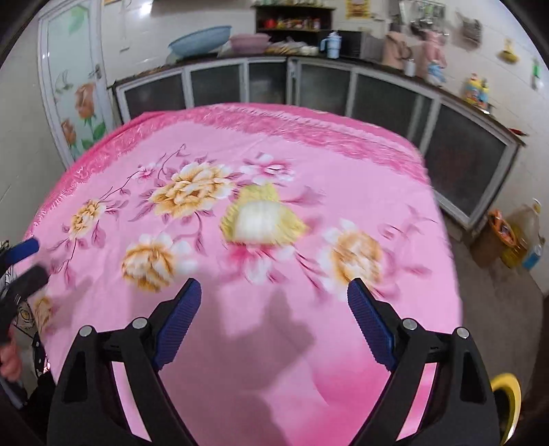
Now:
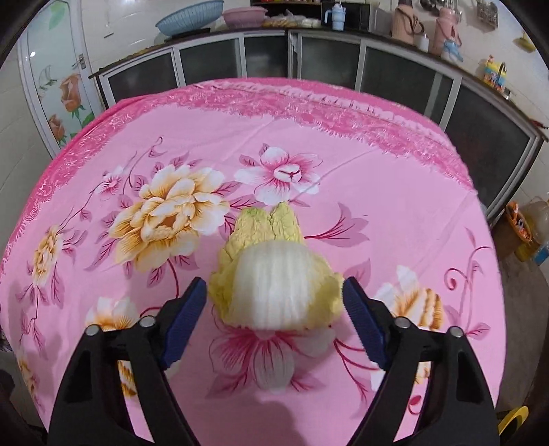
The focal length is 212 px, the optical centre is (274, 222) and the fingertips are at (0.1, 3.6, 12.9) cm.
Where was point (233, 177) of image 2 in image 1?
[238, 170]
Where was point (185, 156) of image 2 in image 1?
[204, 157]
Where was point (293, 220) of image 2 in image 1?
[275, 192]
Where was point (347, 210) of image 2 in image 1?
[311, 189]
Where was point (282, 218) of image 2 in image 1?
[268, 191]
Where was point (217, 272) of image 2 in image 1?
[226, 216]
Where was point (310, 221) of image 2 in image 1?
[285, 193]
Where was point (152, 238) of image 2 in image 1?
[183, 202]
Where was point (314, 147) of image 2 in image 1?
[295, 154]
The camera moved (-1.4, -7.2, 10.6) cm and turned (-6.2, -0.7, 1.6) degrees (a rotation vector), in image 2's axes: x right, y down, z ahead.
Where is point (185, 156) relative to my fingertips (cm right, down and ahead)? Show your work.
Match in image 1: (204, 157)
Lens distortion: large, but it has little effect on this depth
Without the rotation = (204, 157) rotated by (6.2, 0.7, -1.6) degrees = (202, 133)
Disparity in y = 133 - 156 = -23 px
Pixels from centre = 133 - 222 = -89 px
Depth = (focal length × move down - pixels from centre × move ahead) / disparity = (212 × (-7.2) - (-89) × 10.6) / (-23) = (-1526.4 - (-943.4)) / (-23) = -583 / (-23) = 25.3 cm
Right of the camera ≈ -11.8 cm
Down from the camera ≈ -8.7 cm
Offset = (right, down, depth) - fingertips = (-11.8, -8.7, 25.3) - (0.1, 3.6, 12.9) = (-11.9, -12.3, 12.4) cm
Would closing now pinch that exact spot? no
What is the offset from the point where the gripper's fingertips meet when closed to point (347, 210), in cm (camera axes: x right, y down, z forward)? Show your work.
Match in image 1: (311, 189)
Lens distortion: small
Without the rotation = (311, 189) rotated by (6.2, 0.7, -1.6) degrees = (313, 164)
Disparity in y = 164 - 210 = -46 px
Pixels from centre = 164 - 222 = -58 px
Depth = (focal length × move down - pixels from centre × move ahead) / disparity = (212 × (-7.2) - (-58) × 10.6) / (-46) = (-1526.4 - (-614.8)) / (-46) = -911.6 / (-46) = 19.8 cm
Right of the camera ≈ 7.2 cm
Down from the camera ≈ -1.2 cm
Offset = (right, down, depth) - fingertips = (7.2, -1.2, 19.8) - (0.1, 3.6, 12.9) = (7.1, -4.8, 6.9) cm
Would closing now pinch that exact spot? no
